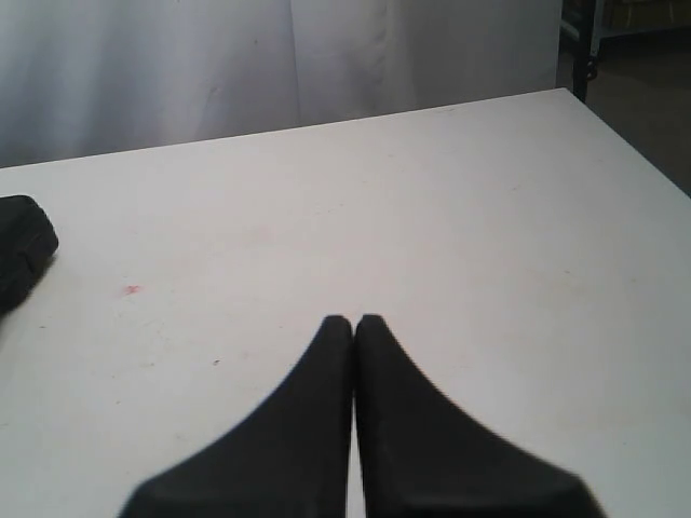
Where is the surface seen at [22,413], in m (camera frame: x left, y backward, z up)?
(0.210, -0.350, -0.115)

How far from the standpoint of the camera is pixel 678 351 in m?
0.329

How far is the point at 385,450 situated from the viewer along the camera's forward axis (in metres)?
0.065

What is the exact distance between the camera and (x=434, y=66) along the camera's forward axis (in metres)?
0.784

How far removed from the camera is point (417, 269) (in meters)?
0.421

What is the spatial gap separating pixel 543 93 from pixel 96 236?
542 mm

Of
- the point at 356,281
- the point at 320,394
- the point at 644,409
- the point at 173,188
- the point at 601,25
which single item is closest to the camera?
the point at 320,394

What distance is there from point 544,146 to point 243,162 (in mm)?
331

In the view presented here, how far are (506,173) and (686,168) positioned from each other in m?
1.547

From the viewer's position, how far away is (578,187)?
1.602ft

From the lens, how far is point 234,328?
392mm

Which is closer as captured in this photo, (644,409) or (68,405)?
(644,409)

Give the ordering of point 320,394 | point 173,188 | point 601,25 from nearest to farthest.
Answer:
point 320,394, point 173,188, point 601,25

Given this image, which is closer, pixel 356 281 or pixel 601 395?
pixel 601 395

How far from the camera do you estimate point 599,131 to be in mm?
570

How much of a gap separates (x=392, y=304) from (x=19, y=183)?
495 mm

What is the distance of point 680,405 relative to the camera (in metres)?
0.299

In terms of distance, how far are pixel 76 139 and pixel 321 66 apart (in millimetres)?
402

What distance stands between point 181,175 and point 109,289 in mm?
195

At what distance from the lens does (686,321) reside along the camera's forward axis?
0.348m

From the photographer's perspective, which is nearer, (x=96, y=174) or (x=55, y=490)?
(x=55, y=490)

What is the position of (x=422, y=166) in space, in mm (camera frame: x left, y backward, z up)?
(-82, -555, 74)

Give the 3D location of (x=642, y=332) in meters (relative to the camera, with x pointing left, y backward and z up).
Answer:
(-0.191, -0.344, -0.061)
